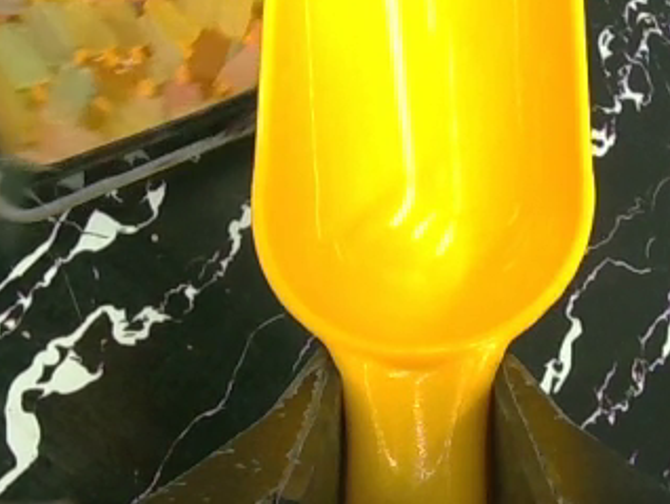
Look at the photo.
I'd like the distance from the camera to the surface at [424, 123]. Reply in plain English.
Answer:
The distance between the lens and the surface at [424, 123] is 15.8 cm.
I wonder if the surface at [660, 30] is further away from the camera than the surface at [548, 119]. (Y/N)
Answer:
Y
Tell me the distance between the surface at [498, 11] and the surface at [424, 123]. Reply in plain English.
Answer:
Straight-line distance, the surface at [498, 11] to the surface at [424, 123]: 2.7 cm.
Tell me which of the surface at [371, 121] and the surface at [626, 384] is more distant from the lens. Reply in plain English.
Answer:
When the surface at [371, 121] and the surface at [626, 384] are compared by camera distance, the farther is the surface at [626, 384].
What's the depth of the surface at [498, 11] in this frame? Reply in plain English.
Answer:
From the lens, the surface at [498, 11] is about 15.9 cm away.
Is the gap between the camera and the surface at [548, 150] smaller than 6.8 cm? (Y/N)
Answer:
N
